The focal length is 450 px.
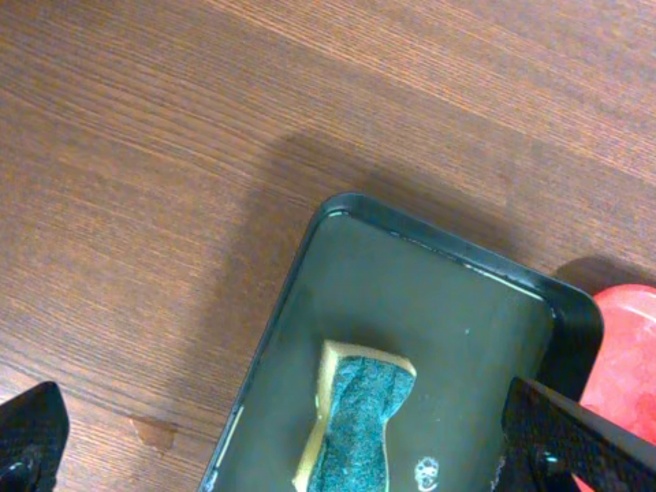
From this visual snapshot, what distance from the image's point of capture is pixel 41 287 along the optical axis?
0.267m

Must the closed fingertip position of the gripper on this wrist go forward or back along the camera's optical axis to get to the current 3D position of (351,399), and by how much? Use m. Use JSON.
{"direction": "forward", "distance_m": 0.167}

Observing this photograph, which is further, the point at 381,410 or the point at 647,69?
the point at 647,69

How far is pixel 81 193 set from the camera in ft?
0.897

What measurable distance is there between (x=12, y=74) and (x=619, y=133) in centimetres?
41.9

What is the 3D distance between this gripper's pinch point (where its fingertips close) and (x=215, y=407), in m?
0.209

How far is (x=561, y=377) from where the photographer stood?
289 mm

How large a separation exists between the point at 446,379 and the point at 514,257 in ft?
0.315

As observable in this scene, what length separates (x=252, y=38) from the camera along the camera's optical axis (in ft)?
0.970

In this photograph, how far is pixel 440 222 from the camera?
0.310 m

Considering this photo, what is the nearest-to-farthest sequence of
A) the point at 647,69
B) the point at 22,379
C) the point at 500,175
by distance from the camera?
the point at 22,379, the point at 500,175, the point at 647,69

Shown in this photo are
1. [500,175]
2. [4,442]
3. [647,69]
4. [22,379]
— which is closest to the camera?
[4,442]

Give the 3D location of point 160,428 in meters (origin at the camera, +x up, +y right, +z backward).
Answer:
(-0.117, -0.107, -0.275)

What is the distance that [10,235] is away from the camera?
0.266 meters

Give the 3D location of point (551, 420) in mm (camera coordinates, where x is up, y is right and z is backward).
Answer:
(-31, 40, -83)

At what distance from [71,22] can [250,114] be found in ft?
0.436

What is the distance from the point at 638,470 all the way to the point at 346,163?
0.834 ft

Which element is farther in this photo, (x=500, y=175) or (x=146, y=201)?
(x=500, y=175)

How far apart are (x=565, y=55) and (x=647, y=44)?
6.3cm

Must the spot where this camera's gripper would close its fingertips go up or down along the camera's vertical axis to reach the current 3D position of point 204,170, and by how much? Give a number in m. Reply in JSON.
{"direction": "up", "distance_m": 0.084}

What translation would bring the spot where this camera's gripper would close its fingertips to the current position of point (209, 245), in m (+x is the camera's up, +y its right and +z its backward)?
(0.034, -0.068, -0.190)

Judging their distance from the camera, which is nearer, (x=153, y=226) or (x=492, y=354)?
(x=153, y=226)

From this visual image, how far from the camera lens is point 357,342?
0.961 ft

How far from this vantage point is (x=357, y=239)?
0.967ft

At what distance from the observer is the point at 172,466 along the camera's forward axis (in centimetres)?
27.5

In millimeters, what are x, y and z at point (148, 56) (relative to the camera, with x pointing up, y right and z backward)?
(126, -119, -284)

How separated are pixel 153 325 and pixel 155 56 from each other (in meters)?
0.178
